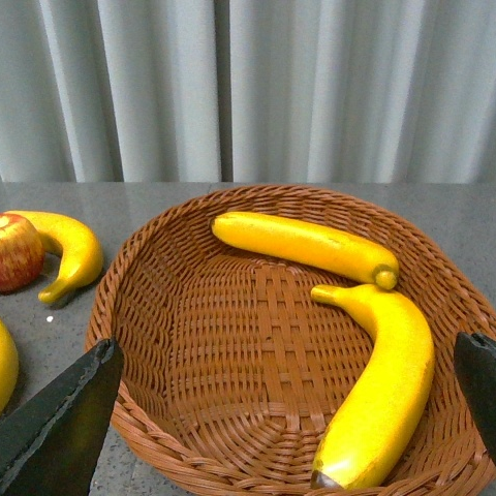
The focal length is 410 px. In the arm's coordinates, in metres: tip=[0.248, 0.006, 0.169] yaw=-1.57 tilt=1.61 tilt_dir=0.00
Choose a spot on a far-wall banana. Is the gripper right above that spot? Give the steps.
Far-wall banana: at (303, 246)
Where the gripper would land: below the image
Error right in the image ~ 0.046 m
Error up in the image ~ 0.262 m
Image right, in the arm's axes = (cos(yaw), sin(yaw)) = (cos(-1.57), sin(-1.57)) = (0.001, -1.000)
Image up, in the arm's axes = (-sin(yaw), cos(yaw)) = (1.000, 0.001)
Move = error right * image right + error up * image up = 0.046 * (0.001, -1.000) + 0.262 * (1.000, 0.001) = (0.262, -0.046) m
Target = tip + move = (0.248, 0.006) + (0.262, -0.046) = (0.510, -0.040) m
Distance to move = sqrt(0.262**2 + (-0.046)**2) = 0.266 m
Lined up (within 0.02 m)? 0.266 >= 0.02, so no
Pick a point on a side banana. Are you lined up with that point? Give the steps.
Side banana: at (382, 386)
Where the gripper would land: below the image
Error right in the image ~ 0.071 m
Error up in the image ~ 0.094 m
Image right, in the arm's axes = (cos(yaw), sin(yaw)) = (cos(-1.57), sin(-1.57)) = (0.001, -1.000)
Image up, in the arm's axes = (-sin(yaw), cos(yaw)) = (1.000, 0.001)
Move = error right * image right + error up * image up = 0.071 * (0.001, -1.000) + 0.094 * (1.000, 0.001) = (0.094, -0.071) m
Target = tip + move = (0.248, 0.006) + (0.094, -0.071) = (0.342, -0.065) m
Distance to move = sqrt(0.094**2 + (-0.071)**2) = 0.118 m
Lined up (within 0.02 m)? 0.118 >= 0.02, so no
